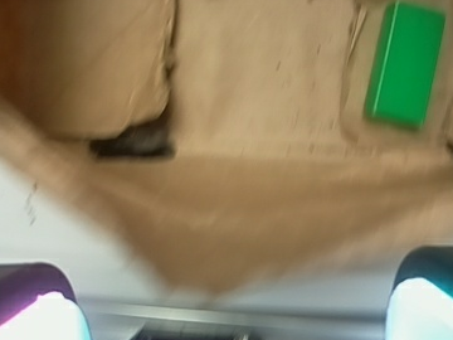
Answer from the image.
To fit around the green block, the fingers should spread 35 mm.
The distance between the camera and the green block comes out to 236 mm.
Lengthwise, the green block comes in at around 69 mm.
